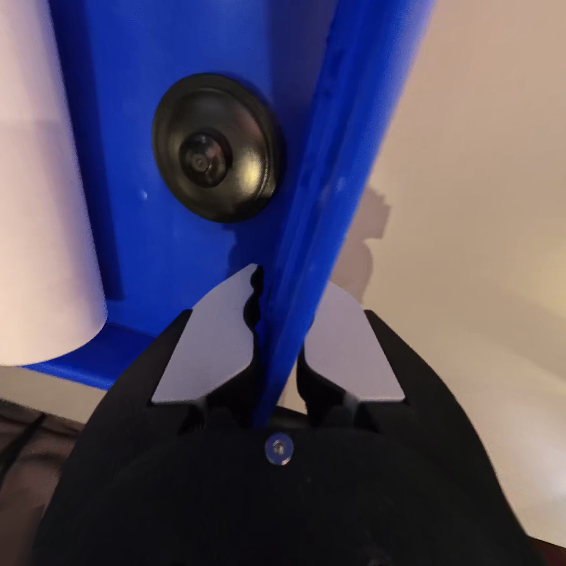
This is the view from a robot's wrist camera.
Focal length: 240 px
Operator: Is the dark strip at [29, 433] set back farther from the camera than the round black lid-like disc at [217, 147]? (Y/N)
Robot: Y
Operator: am i right that the surface at [389, 239] is further from camera than the surface at [257, 393]
(Y/N)
Robot: Y
Operator: how far is it the round black lid-like disc at [217, 147] to the dark strip at [29, 433]
Robot: 0.556 m
Operator: Are the camera and the surface at [391, 523] separated by more than 0.02 m? (Y/N)
Robot: Y
Operator: How far is it from the surface at [257, 393] over to the surface at [242, 342]?
Robot: 0.030 m
Operator: From the camera, how far is the surface at [242, 342]?
Robot: 0.081 m
